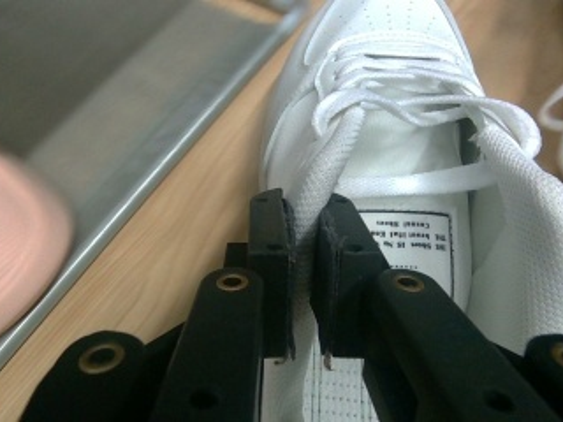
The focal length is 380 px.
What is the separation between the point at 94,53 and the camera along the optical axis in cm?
25.4

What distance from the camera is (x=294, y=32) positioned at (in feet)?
0.858

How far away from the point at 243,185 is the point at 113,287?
0.282ft

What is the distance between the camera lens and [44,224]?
17.0 centimetres

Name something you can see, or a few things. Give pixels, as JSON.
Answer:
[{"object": "held white shoe", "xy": [382, 115]}]

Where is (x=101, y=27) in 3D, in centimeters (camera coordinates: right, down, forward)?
(-12.9, -13.2, 26.5)

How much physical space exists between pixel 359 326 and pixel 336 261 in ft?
0.049

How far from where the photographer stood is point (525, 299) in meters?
0.096

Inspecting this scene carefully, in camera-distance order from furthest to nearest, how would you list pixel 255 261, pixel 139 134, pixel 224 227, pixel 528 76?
pixel 528 76 > pixel 139 134 > pixel 224 227 > pixel 255 261

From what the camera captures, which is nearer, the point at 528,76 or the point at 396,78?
the point at 396,78

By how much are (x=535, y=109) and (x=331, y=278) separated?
0.221 meters

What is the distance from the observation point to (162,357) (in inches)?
2.43

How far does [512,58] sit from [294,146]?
0.197 meters

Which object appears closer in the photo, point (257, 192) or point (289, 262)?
point (289, 262)

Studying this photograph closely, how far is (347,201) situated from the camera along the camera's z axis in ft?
0.353

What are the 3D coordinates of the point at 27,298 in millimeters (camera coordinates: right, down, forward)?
(-112, 38, 161)

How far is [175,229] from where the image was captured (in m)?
0.201

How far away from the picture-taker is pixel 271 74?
0.247 metres
